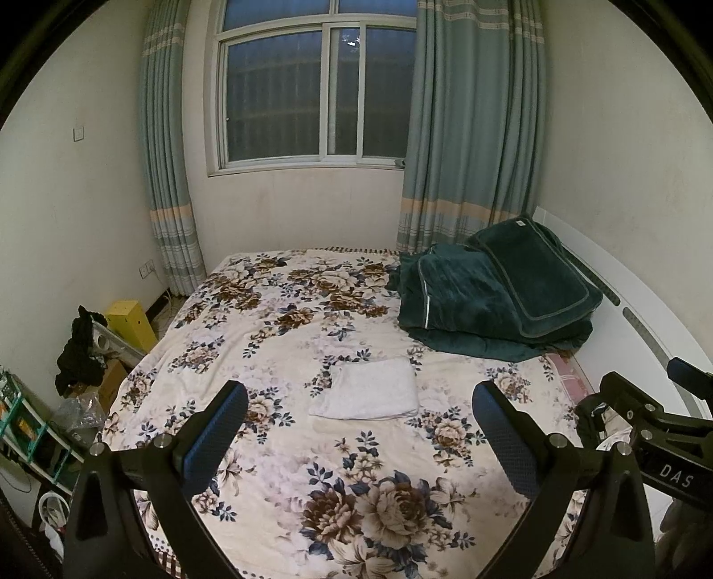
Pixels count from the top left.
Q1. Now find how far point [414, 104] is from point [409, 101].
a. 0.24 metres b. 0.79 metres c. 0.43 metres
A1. a

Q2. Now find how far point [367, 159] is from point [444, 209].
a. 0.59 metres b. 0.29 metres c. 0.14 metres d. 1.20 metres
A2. a

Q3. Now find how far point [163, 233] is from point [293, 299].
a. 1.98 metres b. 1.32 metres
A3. b

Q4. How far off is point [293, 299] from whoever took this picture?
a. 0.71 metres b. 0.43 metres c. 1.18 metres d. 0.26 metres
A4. c

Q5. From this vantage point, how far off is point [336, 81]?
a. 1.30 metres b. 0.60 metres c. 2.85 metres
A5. a

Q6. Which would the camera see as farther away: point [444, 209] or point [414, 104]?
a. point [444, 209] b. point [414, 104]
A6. a

